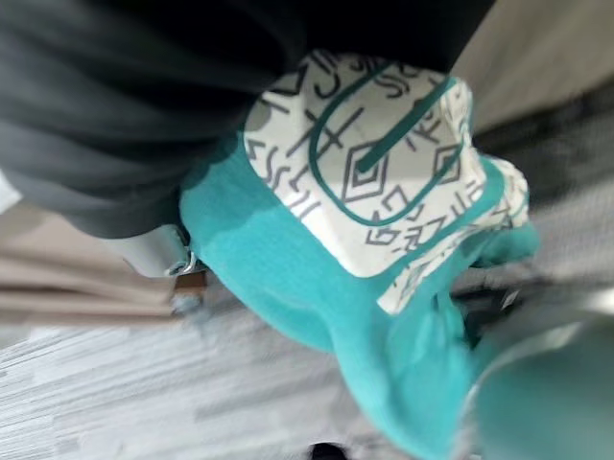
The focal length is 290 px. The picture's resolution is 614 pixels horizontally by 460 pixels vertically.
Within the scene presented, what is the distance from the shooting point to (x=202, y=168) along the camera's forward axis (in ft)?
0.281

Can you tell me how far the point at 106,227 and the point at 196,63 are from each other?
0.059m

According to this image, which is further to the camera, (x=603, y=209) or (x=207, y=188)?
(x=603, y=209)

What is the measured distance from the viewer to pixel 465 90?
81mm

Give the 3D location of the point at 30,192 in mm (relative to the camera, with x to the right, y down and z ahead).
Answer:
(-67, -12, 71)

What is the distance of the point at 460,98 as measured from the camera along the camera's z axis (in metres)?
0.080

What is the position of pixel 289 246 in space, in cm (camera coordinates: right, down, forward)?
(-0.2, 0.1, 7.1)

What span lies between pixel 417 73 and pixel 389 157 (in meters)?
0.026

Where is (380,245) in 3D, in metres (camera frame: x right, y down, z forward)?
(0.025, 0.001, 0.089)

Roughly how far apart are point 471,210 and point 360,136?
0.043 metres

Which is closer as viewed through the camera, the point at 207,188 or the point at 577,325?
the point at 207,188

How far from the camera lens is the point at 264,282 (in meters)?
0.094

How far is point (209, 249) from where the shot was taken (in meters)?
0.097

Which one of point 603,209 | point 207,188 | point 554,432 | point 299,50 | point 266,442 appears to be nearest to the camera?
point 299,50

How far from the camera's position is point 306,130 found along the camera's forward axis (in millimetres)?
78

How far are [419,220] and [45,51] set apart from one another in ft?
0.300

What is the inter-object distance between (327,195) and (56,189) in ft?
0.227

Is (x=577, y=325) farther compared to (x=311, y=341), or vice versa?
(x=577, y=325)

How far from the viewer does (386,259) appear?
0.300 feet

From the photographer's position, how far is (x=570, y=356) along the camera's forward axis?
190 millimetres

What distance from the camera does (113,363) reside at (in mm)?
916

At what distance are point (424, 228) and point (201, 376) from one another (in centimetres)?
92.3

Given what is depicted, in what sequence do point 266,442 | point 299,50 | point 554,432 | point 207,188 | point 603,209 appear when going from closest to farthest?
point 299,50 < point 207,188 < point 554,432 < point 603,209 < point 266,442
